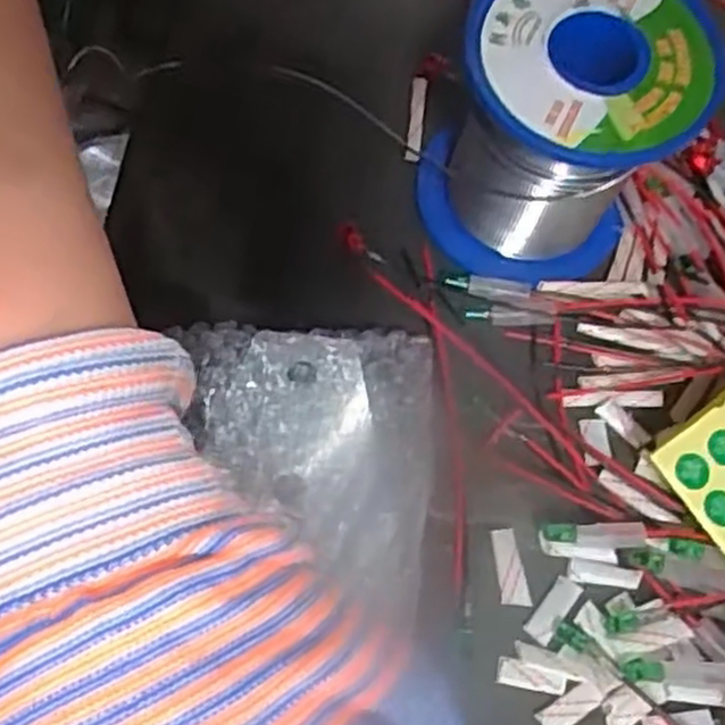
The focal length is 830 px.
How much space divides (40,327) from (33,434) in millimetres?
23

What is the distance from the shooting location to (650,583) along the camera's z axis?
0.225 metres

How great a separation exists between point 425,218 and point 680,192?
0.081 m

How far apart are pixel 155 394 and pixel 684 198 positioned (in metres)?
0.185

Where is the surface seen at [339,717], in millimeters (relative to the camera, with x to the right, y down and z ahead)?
(-4, 68, 152)

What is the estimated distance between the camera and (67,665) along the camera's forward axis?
0.140 meters

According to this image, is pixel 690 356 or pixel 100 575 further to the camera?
pixel 690 356

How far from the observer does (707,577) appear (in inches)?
8.86

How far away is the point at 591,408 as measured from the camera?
0.822 feet

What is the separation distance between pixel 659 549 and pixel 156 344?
14.5cm

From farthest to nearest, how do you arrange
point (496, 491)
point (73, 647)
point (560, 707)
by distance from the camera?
point (496, 491)
point (560, 707)
point (73, 647)

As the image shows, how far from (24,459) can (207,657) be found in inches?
2.17

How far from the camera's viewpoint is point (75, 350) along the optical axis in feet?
0.546

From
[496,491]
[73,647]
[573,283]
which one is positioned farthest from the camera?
[573,283]

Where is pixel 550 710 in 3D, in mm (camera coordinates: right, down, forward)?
(49, 90, 209)

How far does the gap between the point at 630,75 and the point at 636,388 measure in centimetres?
8.6

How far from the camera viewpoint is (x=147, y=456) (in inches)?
6.77

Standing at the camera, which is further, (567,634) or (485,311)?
(485,311)

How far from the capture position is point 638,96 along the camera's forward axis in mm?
220

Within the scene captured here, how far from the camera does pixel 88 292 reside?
0.587 ft

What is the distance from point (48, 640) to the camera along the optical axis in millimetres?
142

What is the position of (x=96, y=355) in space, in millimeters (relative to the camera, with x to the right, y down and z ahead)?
(-55, -1, 168)

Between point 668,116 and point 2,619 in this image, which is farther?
point 668,116
